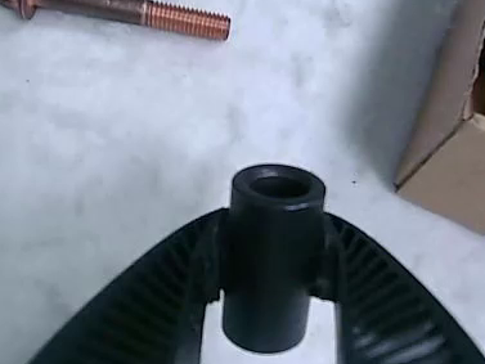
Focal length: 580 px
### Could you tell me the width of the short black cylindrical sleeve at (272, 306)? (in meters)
0.019 m.

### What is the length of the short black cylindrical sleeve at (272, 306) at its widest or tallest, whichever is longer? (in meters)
0.041 m.

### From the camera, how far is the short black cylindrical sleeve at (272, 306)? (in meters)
0.123 m.

